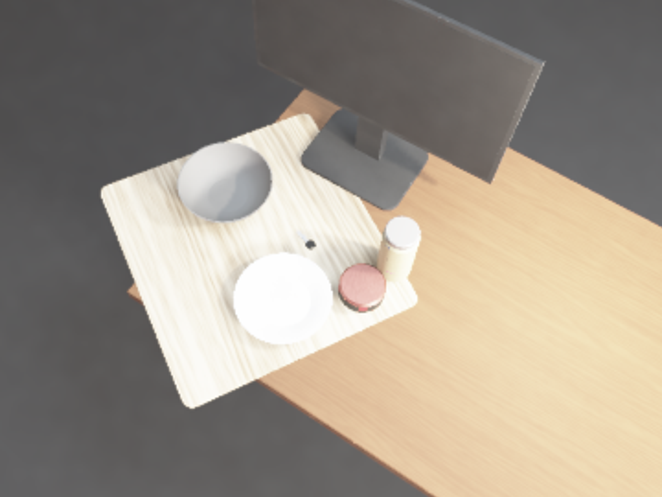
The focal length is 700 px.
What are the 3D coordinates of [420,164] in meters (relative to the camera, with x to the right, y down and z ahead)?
(0.177, -0.168, 1.389)

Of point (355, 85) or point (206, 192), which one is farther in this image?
point (206, 192)

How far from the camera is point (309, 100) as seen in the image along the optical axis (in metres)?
1.467

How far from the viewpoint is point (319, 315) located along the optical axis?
1232 millimetres

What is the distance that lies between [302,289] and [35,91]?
1.837 meters

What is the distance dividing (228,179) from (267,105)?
1317 millimetres

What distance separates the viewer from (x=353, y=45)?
1.141 metres

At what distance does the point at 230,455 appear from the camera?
2.040 m

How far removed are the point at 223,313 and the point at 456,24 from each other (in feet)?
2.053

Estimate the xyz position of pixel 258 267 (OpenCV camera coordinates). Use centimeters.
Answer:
(-13.2, 3.4, 126.8)

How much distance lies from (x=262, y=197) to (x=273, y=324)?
250mm

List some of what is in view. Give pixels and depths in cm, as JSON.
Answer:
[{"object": "jar", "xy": [398, 249], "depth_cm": 116.6}, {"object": "bowl", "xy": [225, 183], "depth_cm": 136.1}, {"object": "plate", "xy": [282, 299], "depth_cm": 125.5}, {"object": "monitor", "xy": [383, 74], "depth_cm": 115.9}]

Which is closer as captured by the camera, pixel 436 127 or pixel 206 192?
pixel 436 127

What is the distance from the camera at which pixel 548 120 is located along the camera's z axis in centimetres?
263.2

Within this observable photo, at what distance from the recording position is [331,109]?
145.8cm

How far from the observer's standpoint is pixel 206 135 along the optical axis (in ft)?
8.358

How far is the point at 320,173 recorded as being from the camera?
4.501 feet
